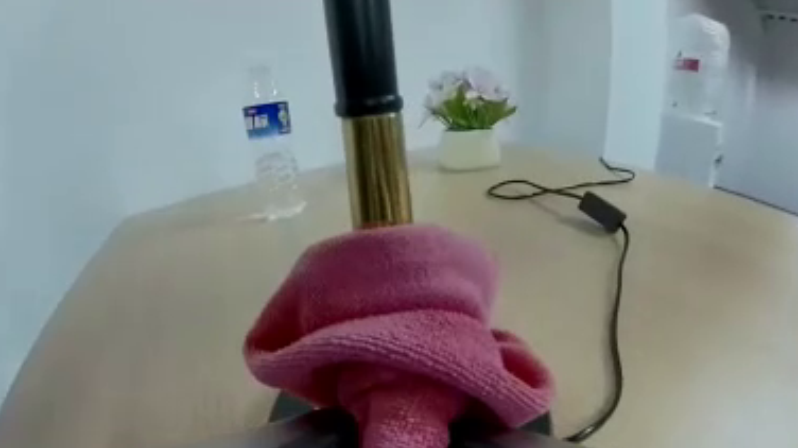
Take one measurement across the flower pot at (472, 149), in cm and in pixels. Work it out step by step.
True size ≈ 12.1 cm
Edges: (440, 150), (499, 150)
Size in the image = 499 - 440 = 59 px
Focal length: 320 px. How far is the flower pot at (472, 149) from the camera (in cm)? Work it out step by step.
Depth = focal length · true size / size in the image = 320 · 12.1 / 59 = 65.6 cm
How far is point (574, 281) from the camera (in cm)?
26.4
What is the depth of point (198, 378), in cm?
19.1
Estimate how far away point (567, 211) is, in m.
0.405
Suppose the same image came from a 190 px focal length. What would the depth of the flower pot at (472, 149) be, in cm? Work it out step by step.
Depth = focal length · true size / size in the image = 190 · 12.1 / 59 = 39.0 cm
